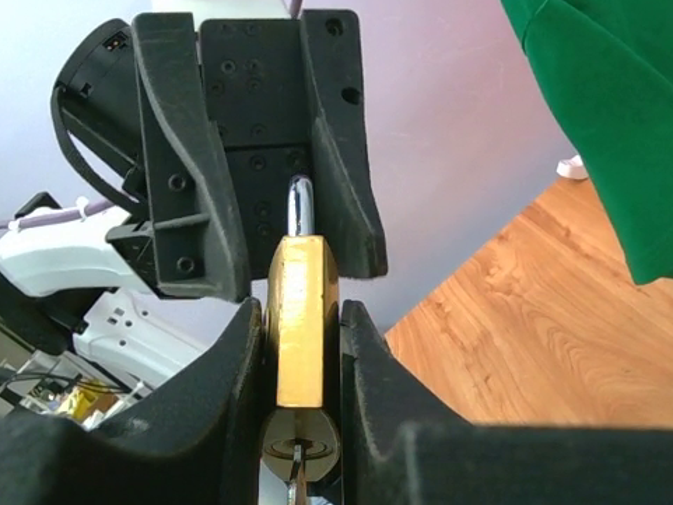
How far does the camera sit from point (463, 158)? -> Close to 32.0 inches.
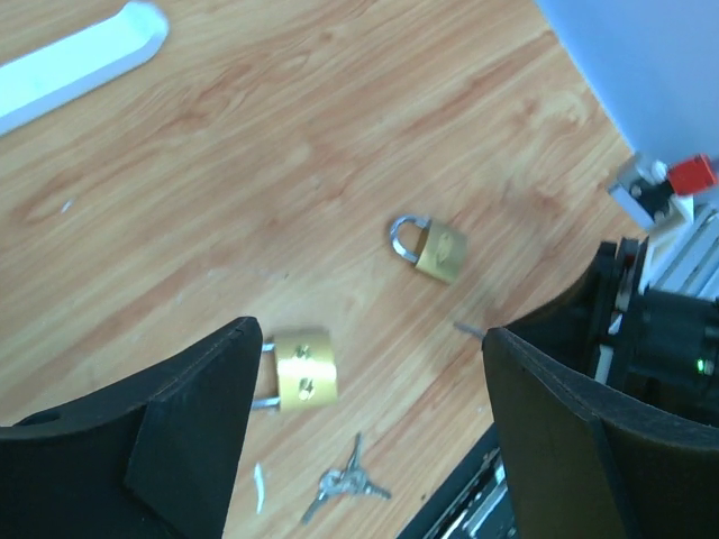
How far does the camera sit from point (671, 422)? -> Close to 3.0 inches.
